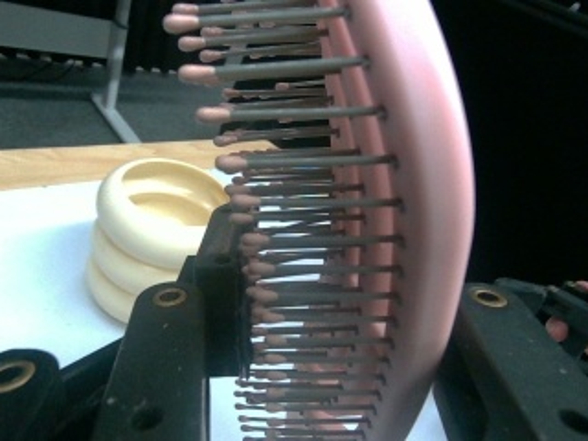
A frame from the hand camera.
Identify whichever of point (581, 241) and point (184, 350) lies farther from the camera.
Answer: point (581, 241)
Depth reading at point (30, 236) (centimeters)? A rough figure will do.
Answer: 31 centimeters
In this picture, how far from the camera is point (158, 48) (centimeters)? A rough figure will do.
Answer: 209 centimeters
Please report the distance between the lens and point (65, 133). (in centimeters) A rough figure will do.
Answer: 151 centimeters
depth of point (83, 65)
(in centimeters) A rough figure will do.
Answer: 200 centimeters
